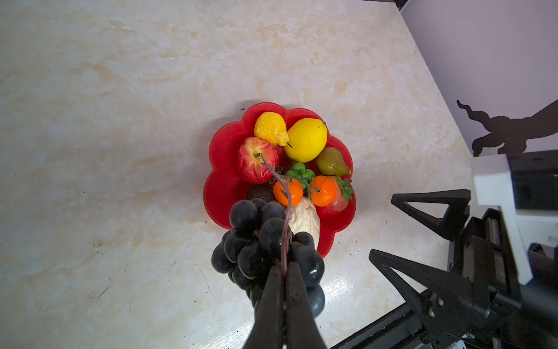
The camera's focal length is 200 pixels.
is a 3 cm opening between the fingers too small for the red apple at (252, 170)?
Yep
Using the wrist camera's axes, express the position of the red apple at (252, 170) relative to the red flower-shaped fruit bowl at (225, 189) as left/right, up/down and forward/back distances. (Unit: centimetres) Roughly is fine. Positive means right and down and forward.
[4, -3, -1]
